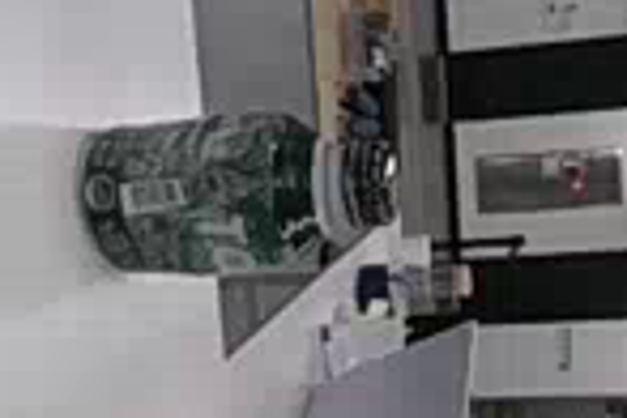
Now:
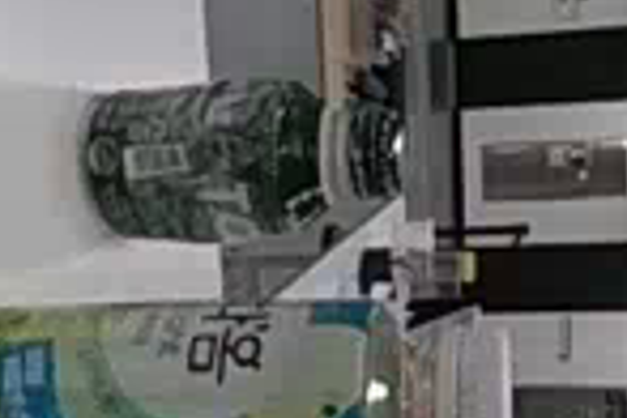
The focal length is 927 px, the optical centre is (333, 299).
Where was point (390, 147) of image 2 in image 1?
[382, 175]
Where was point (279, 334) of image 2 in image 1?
moved
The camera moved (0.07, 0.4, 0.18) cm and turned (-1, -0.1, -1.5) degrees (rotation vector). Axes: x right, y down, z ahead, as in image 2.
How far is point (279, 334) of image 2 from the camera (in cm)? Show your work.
Same point in image 1: it moved, so can't triangulate
Estimated depth ≈ 25.6 cm
